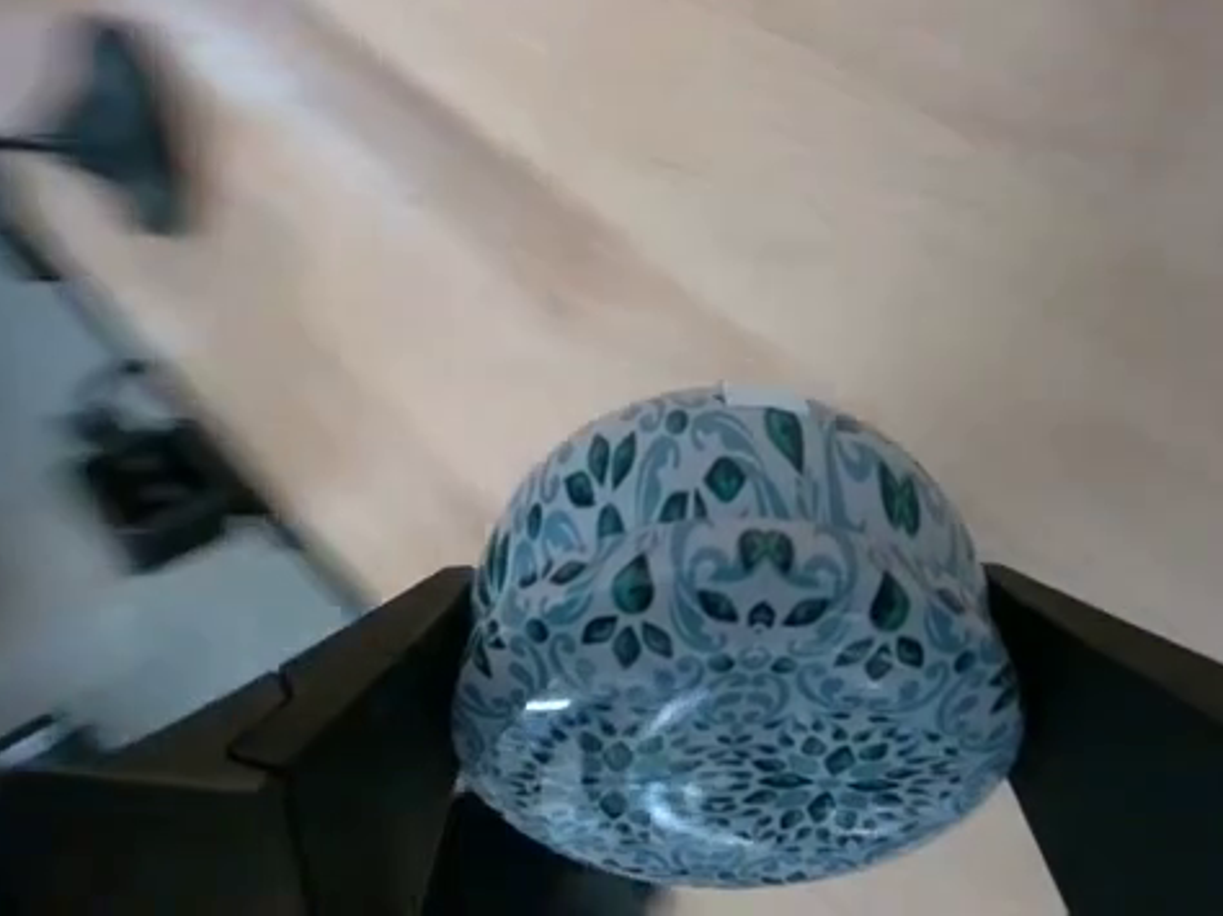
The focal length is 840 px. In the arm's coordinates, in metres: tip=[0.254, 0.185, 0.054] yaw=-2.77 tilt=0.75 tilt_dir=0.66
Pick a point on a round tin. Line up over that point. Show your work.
Round tin: pixel (731, 643)
Where the gripper would land: (714, 596)
Error right in the picture ≈ 0.016 m
Error up in the picture ≈ 0.017 m, after correcting for the viewing angle (in raw pixels, the point is below the landing spot)
Picture right, in the arm's axes = (cos(yaw), sin(yaw)) = (cos(-2.77), sin(-2.77)) = (-0.932, -0.363)
Picture up, in the arm's axes = (-sin(yaw), cos(yaw)) = (0.363, -0.932)
Move = error right × picture right + error up × picture up = 0.016 × (-0.932, -0.363) + 0.017 × (0.363, -0.932) = (-0.009, -0.022) m
New position = tip + move = (0.254, 0.185) + (-0.009, -0.022) = (0.245, 0.163) m
Length of the move = √((-0.009)² + (-0.022)²) = 0.024 m
Lined up to begin with (within 0.02 m)? 0.024 ≥ 0.02, so no
